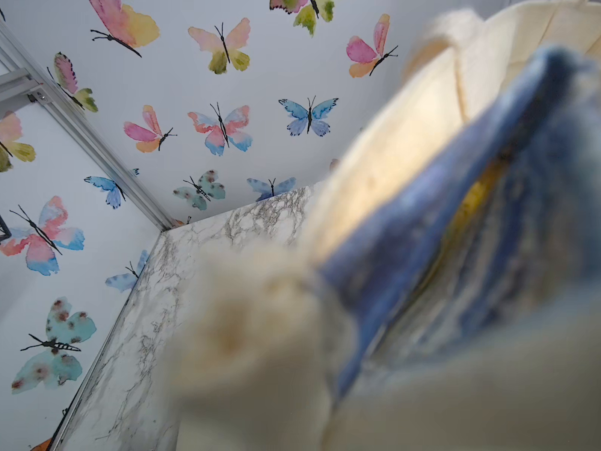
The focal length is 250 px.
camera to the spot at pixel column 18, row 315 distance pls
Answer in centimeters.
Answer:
I'd say 44.6 cm.
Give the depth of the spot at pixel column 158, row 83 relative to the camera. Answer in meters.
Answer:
Roughly 0.574 m from the viewpoint.
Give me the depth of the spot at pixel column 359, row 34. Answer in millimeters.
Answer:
The depth is 534 mm.
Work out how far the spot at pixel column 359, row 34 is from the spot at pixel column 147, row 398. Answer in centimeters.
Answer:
Looks like 75.2 cm.
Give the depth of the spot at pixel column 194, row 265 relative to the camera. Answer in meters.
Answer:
Close to 0.615 m.
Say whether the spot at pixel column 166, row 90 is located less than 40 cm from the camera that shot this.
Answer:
no
